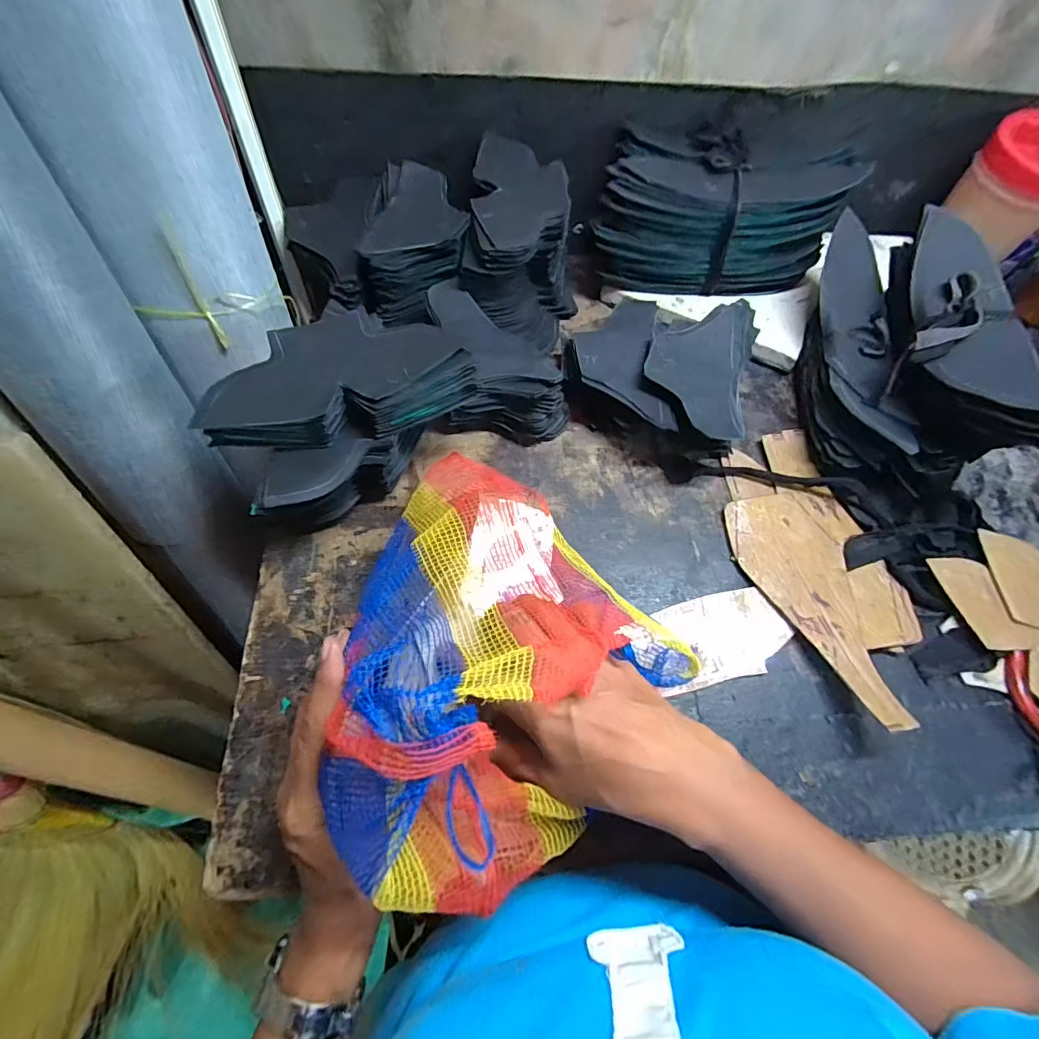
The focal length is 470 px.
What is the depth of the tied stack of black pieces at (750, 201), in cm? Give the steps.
Edge pixels: (607, 165), (868, 178)
Real size ≈ 27.6 cm
Size in pixels = √((868 - 607)² + (178 - 165)²) = 261 px
Depth = focal length × real size / size in pixels = 470 × 27.6 / 261 = 49.7 cm
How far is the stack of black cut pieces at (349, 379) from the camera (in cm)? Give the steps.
Edge pixels: (194, 409), (473, 362)
Real size ≈ 22.2 cm
Size in pixels = √((473 - 194)² + (409 - 362)²) = 283 px
Depth = focal length × real size / size in pixels = 470 × 22.2 / 283 = 36.9 cm
